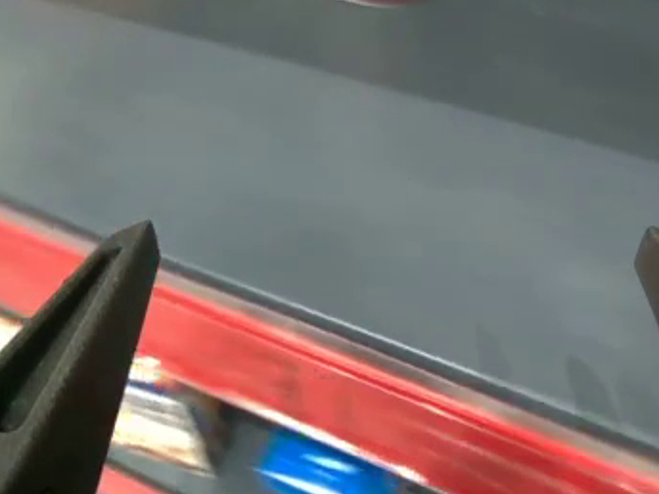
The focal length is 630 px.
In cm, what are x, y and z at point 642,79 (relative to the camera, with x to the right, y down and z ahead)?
(17.9, -9.6, 35.1)

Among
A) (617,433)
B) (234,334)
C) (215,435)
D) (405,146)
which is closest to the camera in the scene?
(617,433)

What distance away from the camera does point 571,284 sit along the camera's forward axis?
0.265m

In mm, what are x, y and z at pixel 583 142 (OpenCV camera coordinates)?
(132, -54, 320)

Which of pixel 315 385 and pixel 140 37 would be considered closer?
pixel 315 385

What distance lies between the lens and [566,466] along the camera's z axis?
0.745 feet

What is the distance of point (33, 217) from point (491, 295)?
0.206 meters

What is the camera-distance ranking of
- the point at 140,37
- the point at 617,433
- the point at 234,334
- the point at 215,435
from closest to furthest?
the point at 617,433
the point at 234,334
the point at 140,37
the point at 215,435

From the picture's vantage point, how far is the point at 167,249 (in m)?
0.280

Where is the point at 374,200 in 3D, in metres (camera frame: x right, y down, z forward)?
(0.022, -0.022, 0.298)

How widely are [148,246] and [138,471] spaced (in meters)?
0.549

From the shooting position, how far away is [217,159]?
315 mm

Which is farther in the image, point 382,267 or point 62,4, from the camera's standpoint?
point 62,4

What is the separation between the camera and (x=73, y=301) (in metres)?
0.099

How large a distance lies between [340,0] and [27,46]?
0.614 ft

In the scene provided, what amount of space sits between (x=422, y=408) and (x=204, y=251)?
0.381 ft

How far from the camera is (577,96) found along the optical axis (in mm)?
342

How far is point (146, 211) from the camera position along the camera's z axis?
29.2 centimetres

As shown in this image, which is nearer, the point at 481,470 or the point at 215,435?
the point at 481,470

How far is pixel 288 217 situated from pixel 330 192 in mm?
25

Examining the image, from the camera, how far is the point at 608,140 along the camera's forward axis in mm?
321

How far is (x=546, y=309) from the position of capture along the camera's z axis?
257 mm
